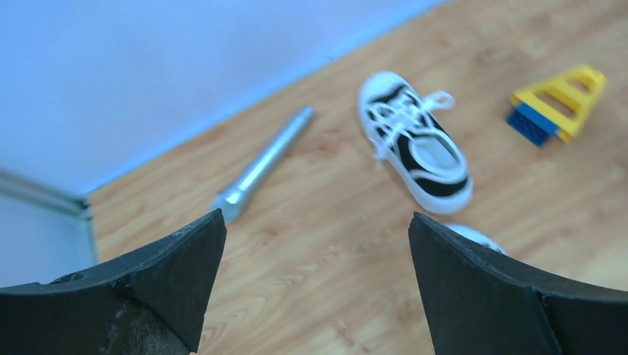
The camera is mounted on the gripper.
i need the depth for the shoe at (x=406, y=134)
In mm, please. Leave out the unit.

429

Give me the depth of the blue block at (x=537, y=129). In mm, please. Leave out the unit.

445

So how far away from us is the yellow block at (x=574, y=88) in this picture? In mm, please. Leave out the unit.

480

How much distance lies between the blue block at (x=537, y=129) and the shoe at (x=406, y=134), point to point? In mm, please. Leave out the unit.

189

how big is the blue block at (x=537, y=129) lengthwise
In mm, please. Leave out the unit.

61

